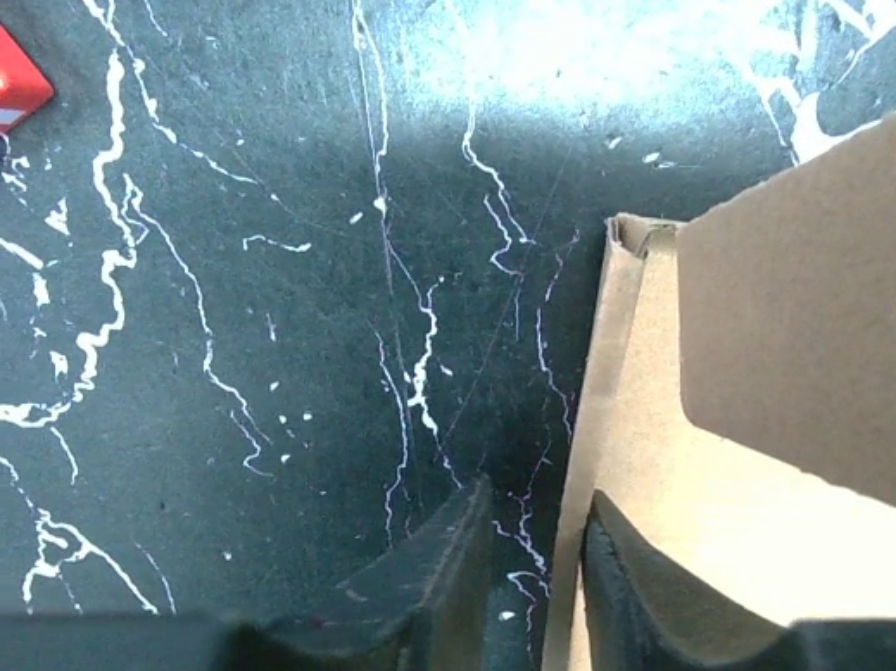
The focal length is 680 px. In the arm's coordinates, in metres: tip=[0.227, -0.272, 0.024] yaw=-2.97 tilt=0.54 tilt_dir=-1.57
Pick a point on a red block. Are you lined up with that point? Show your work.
Red block: at (31, 87)
Spot straight below the gripper: (528, 485)
Error right in the picture ≈ -0.087 m
Error up in the picture ≈ 0.082 m
Picture right, in the arm's axes = (cos(yaw), sin(yaw)) = (cos(-2.97), sin(-2.97)) = (-0.985, -0.171)
Picture up, in the arm's axes = (-sin(yaw), cos(yaw)) = (0.171, -0.985)
Move = error right × picture right + error up × picture up = -0.087 × (-0.985, -0.171) + 0.082 × (0.171, -0.985) = (0.100, -0.066) m
New position = tip + move = (0.227, -0.272) + (0.100, -0.066) = (0.327, -0.338) m
Length of the move = √(0.100² + (-0.066)²) = 0.120 m
Lined up (within 0.02 m)? 0.120 ≥ 0.02, so no
